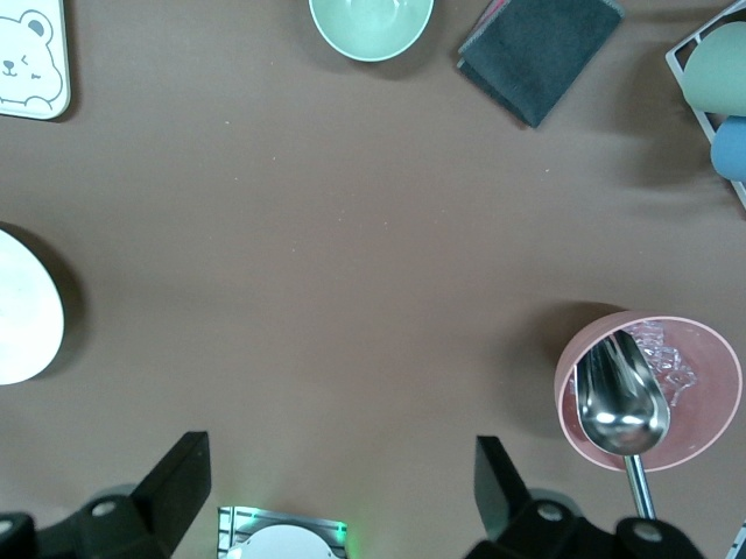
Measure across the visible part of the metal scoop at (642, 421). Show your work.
Real size ≈ 8.9 cm
Edges: (596, 445), (667, 408)
Size in pixels = √((667 − 596)² + (445 − 408)²) = 80 px
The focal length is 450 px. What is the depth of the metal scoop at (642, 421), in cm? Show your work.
Distance = focal length × real size ÷ size in pixels = 450 × 8.9 ÷ 80 = 50.1 cm
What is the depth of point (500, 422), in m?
0.62
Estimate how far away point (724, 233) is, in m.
0.53
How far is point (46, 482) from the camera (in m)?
0.68
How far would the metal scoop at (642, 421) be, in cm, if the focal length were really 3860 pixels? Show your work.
Distance = focal length × real size ÷ size in pixels = 3860 × 8.9 ÷ 80 = 429.4 cm
